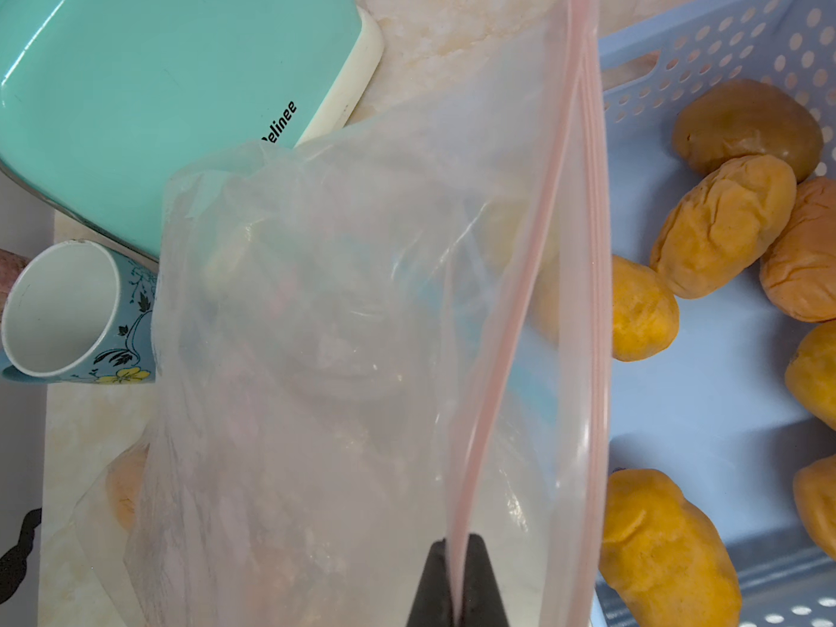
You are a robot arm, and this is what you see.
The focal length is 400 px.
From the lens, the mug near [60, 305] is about 10.0 in away.
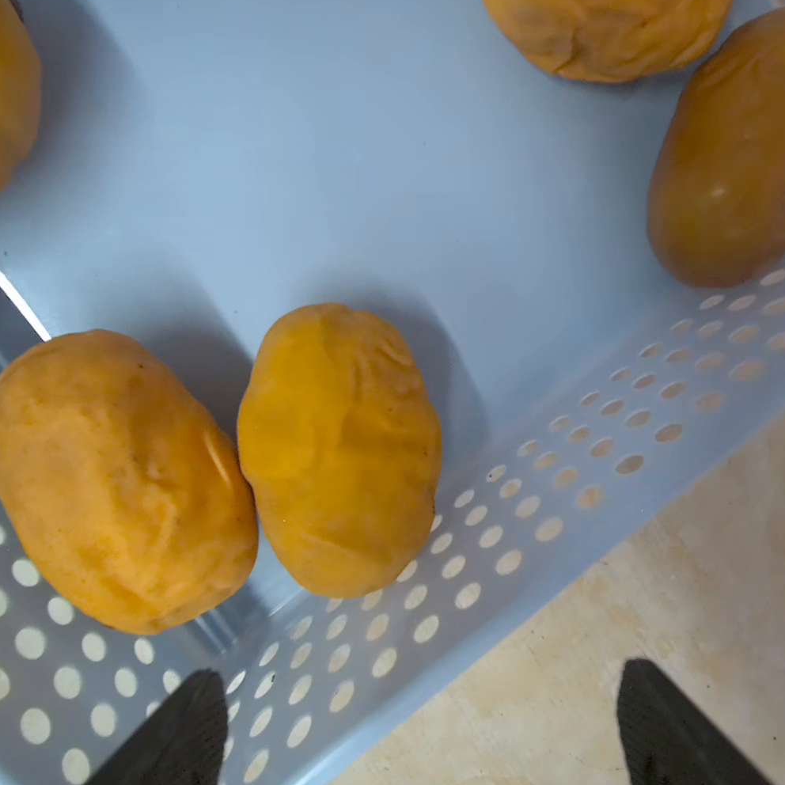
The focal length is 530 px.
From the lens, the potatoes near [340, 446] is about 6.0 in away.
